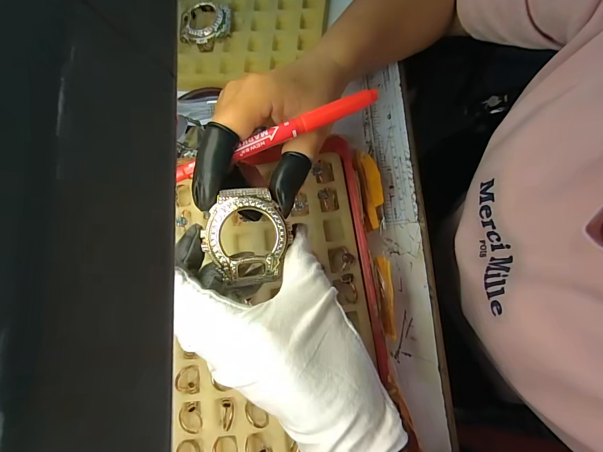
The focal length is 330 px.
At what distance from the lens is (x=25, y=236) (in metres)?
0.419

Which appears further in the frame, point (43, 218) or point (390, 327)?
point (43, 218)

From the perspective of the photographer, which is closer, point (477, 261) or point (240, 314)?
point (240, 314)

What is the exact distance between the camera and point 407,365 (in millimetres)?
257

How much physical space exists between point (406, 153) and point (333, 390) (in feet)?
0.714

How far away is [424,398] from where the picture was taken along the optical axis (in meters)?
0.249

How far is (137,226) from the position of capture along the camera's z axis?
477 millimetres

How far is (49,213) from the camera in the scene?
43.1cm

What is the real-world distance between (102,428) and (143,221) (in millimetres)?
256

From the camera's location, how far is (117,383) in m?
0.411

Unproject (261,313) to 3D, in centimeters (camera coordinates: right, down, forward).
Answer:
(-1.9, 4.1, 15.7)

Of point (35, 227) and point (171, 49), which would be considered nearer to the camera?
point (171, 49)

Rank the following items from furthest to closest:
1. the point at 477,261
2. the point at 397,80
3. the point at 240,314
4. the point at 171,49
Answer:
1. the point at 171,49
2. the point at 397,80
3. the point at 477,261
4. the point at 240,314

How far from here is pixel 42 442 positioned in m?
0.347

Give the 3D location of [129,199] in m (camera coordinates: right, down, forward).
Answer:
(-0.242, -0.037, 0.470)

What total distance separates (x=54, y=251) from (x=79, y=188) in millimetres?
88

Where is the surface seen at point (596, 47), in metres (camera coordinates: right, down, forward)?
(0.173, -0.104, 0.195)

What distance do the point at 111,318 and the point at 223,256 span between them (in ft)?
1.179

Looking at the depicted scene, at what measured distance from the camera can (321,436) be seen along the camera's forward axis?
0.158 m

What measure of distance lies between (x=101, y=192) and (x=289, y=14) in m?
0.331

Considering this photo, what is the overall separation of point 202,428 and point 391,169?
259 mm

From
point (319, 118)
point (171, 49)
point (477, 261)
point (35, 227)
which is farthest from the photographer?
point (35, 227)

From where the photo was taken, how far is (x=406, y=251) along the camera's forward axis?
0.279 meters
